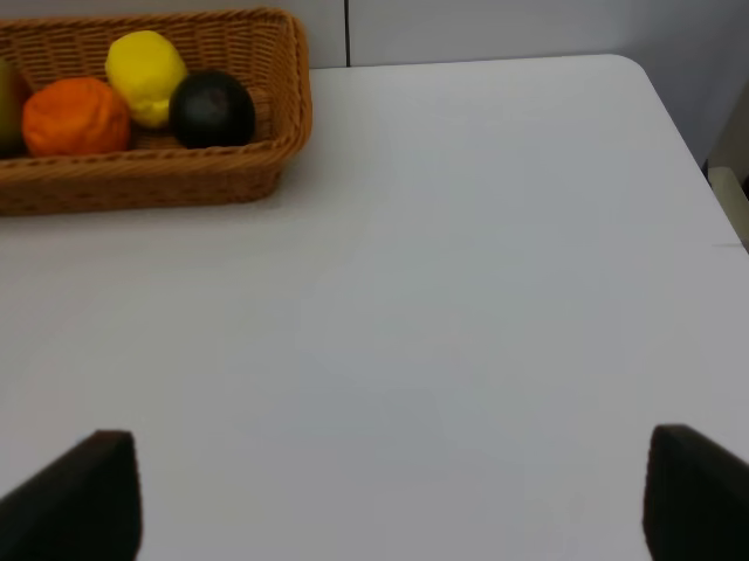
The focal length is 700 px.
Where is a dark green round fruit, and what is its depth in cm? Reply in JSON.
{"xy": [212, 108], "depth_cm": 51.1}
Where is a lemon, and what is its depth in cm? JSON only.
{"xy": [146, 76], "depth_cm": 52.9}
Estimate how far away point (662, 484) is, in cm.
11.2
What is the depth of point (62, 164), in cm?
46.1
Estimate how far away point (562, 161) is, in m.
0.564
